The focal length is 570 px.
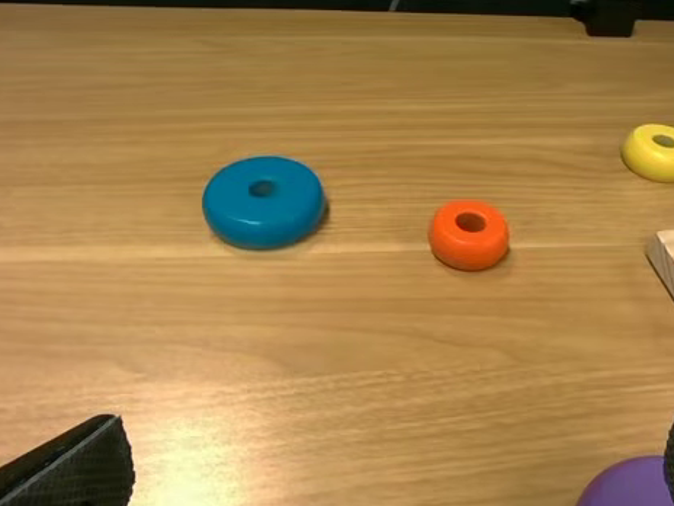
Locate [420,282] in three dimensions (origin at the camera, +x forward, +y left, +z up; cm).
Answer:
(29.4, -4.4, -1.6)

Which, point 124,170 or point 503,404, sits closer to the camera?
point 503,404

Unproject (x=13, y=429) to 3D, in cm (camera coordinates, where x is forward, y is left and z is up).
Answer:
(23.7, 12.7, -7.0)

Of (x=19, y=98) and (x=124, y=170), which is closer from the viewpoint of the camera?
(x=124, y=170)

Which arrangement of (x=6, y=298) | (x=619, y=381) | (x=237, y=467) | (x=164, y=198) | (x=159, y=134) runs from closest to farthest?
(x=237, y=467), (x=619, y=381), (x=6, y=298), (x=164, y=198), (x=159, y=134)

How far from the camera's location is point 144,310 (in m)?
0.28

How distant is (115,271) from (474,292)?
18.5 centimetres

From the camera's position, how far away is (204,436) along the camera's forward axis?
0.23 m

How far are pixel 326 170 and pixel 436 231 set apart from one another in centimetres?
10.0

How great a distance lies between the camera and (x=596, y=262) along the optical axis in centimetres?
30.3

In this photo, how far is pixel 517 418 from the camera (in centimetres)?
23.5

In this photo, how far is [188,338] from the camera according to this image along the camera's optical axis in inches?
10.62

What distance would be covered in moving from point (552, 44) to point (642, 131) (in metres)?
0.19

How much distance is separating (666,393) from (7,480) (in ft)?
0.84

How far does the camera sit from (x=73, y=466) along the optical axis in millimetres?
73

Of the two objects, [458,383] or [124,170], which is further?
[124,170]

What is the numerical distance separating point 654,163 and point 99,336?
339mm

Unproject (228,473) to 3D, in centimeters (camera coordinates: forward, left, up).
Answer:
(22.1, 4.1, -8.4)

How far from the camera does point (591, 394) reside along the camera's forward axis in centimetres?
24.2

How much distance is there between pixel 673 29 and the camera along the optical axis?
0.56 m

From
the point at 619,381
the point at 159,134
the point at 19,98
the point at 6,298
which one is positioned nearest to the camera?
the point at 619,381

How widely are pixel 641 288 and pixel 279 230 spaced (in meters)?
0.20

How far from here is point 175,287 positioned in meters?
0.29
